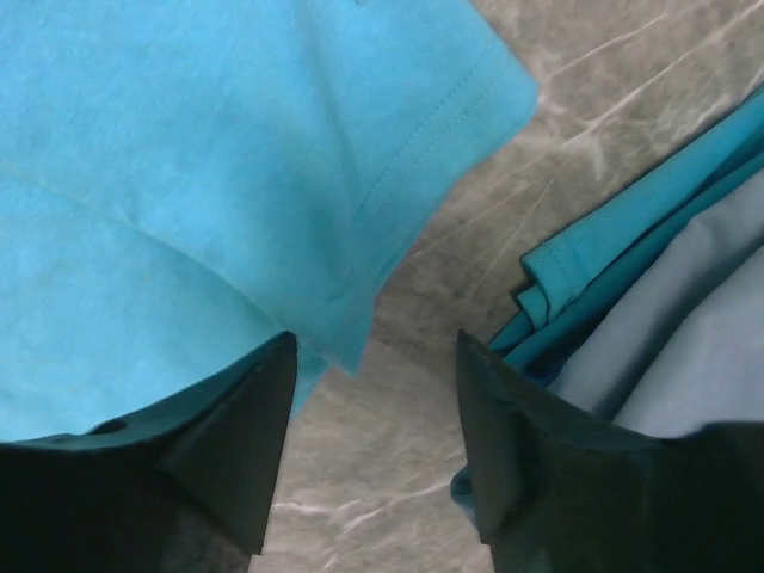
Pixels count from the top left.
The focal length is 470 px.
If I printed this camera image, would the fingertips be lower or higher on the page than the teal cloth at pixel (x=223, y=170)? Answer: Lower.
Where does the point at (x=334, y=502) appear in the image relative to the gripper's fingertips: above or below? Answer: Below.
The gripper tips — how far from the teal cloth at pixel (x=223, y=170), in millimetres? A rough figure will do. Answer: About 67 millimetres.
